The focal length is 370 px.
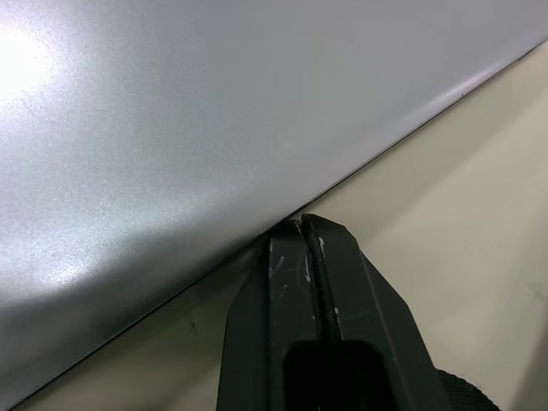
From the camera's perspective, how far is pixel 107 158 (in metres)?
0.074

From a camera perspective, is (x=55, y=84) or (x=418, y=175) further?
(x=418, y=175)

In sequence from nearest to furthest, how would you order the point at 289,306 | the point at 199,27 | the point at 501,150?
the point at 289,306, the point at 199,27, the point at 501,150

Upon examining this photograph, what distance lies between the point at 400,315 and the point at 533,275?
0.087 m

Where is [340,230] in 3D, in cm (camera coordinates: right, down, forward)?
(1.4, 0.5, 7.7)

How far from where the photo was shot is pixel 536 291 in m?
0.120

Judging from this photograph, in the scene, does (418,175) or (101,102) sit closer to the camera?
(101,102)

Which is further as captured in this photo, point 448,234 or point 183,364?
point 448,234

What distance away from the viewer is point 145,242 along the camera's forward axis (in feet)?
0.235

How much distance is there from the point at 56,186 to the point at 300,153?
5.2cm

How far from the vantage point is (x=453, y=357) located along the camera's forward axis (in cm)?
10.1

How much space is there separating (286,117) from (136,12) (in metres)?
0.042

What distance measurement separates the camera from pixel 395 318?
0.062m

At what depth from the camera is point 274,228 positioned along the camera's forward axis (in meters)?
0.080

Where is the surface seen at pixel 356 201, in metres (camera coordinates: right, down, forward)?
(0.022, -0.001, 0.100)

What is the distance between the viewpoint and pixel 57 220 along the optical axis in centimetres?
6.8

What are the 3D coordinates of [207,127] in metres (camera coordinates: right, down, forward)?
(-0.015, -0.017, 0.081)

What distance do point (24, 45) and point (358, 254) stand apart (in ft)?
0.262

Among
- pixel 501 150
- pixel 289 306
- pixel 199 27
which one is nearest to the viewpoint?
pixel 289 306

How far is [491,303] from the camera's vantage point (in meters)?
0.112

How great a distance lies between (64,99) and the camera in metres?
0.074

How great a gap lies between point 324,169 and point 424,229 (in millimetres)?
43
